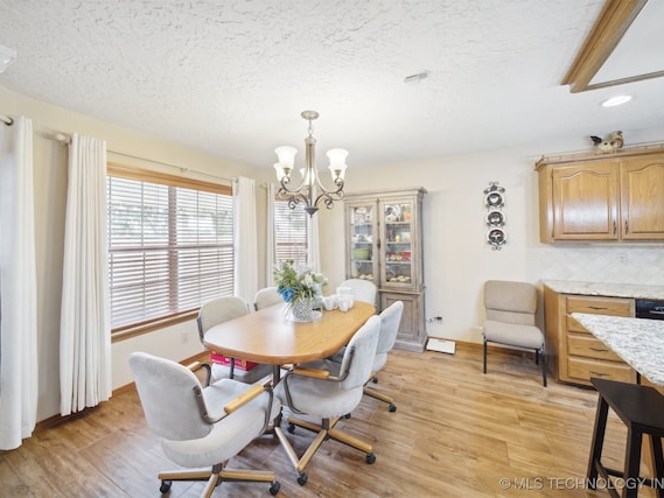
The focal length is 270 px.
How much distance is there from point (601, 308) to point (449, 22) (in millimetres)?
2654

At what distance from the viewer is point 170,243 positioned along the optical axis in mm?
3053

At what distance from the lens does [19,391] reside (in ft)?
6.12

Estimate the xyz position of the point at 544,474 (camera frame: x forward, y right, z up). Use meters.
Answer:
(1.62, 1.29, -1.36)

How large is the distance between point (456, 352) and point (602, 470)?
77.1 inches

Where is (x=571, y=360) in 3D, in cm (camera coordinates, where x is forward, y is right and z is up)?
(249, 224, -105)

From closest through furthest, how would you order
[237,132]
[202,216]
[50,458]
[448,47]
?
[448,47], [50,458], [237,132], [202,216]

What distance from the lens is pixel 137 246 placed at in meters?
2.76

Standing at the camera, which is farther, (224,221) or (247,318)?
(224,221)

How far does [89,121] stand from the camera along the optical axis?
241 centimetres

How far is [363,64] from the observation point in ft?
5.40

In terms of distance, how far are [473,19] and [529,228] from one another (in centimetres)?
263

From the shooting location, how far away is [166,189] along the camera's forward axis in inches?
118

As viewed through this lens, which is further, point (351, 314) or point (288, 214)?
point (288, 214)

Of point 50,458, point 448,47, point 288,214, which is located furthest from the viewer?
point 288,214

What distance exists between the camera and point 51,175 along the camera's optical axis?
222cm

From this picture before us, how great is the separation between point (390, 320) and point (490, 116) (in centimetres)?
198

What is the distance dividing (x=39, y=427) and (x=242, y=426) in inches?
75.4

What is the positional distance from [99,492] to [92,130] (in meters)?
2.66

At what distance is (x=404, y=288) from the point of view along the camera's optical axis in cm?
352

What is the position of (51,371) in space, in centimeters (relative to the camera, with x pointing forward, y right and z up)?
(222, -220, -97)

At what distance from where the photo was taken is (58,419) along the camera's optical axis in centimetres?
222
